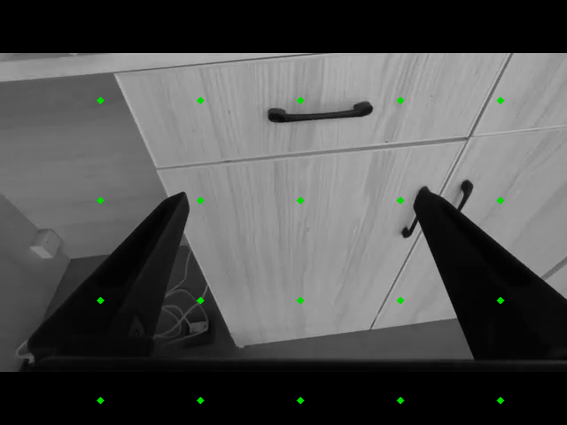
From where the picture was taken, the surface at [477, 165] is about 20 inches away.
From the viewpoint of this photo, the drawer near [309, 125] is 15 inches away.
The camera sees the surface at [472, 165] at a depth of 20 inches.
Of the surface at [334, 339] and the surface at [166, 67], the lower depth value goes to the surface at [166, 67].
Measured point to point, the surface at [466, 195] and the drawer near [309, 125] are 14 inches apart.
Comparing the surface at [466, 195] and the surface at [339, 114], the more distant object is the surface at [466, 195].
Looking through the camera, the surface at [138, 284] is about 3 inches away.
